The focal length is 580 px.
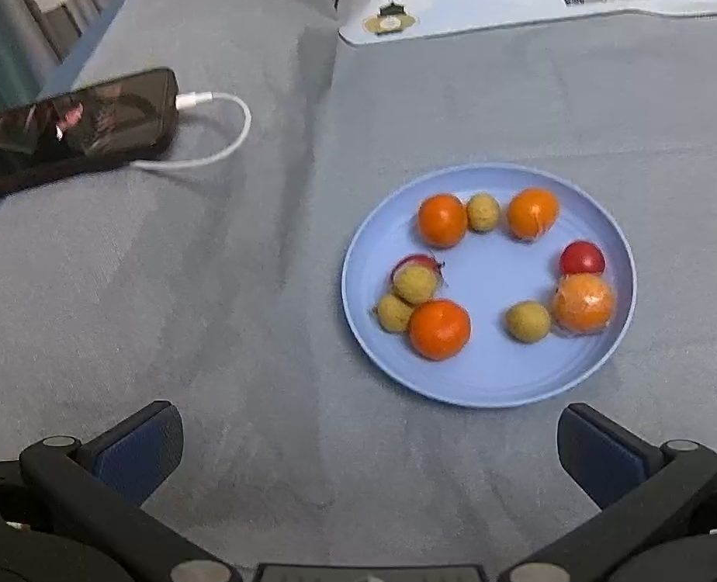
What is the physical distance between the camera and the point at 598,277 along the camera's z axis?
1.144ft

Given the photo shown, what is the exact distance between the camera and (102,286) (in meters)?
0.27

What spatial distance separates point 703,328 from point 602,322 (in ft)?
0.26

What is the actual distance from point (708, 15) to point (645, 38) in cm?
10.3

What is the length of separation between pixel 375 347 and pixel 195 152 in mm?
162

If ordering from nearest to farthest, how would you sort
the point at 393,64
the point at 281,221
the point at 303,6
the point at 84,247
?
the point at 84,247 → the point at 281,221 → the point at 303,6 → the point at 393,64

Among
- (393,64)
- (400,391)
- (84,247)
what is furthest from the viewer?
(393,64)

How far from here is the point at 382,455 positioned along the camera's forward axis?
1.108 feet

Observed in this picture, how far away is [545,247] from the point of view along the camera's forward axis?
0.39m

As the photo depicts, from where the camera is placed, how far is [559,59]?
1.694ft

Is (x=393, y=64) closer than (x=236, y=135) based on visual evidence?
No

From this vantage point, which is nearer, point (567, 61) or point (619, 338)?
point (619, 338)

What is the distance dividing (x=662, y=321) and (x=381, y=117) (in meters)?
0.30

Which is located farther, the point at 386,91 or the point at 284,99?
the point at 386,91

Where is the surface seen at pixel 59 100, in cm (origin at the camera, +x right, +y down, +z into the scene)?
(-19.5, -12.2, 32.5)

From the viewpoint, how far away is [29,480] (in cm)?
8.2

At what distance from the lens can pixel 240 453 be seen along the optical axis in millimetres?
287

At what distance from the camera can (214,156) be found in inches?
11.69

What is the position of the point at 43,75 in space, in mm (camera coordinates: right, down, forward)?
(-496, -331, 765)

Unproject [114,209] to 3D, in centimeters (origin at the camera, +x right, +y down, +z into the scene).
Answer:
(-13.1, -4.2, 28.9)

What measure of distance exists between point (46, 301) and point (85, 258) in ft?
0.10

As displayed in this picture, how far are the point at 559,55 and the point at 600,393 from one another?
14.03 inches

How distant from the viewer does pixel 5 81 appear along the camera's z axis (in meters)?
0.68
